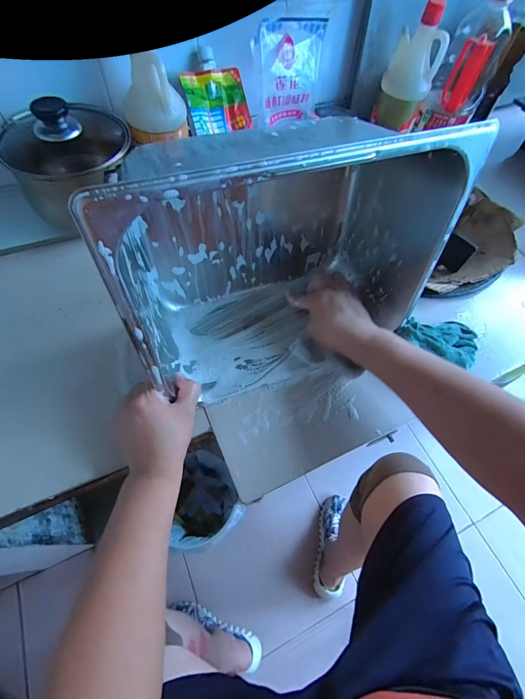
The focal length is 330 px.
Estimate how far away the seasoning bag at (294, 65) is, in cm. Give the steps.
Opposite edges: (289, 16), (289, 122)
Physical span ≈ 16.9 cm
Apparent span = 122 - 16 = 106 px
Distance = focal length × physical span / apparent span = 330 × 16.9 / 106 = 52.6 cm
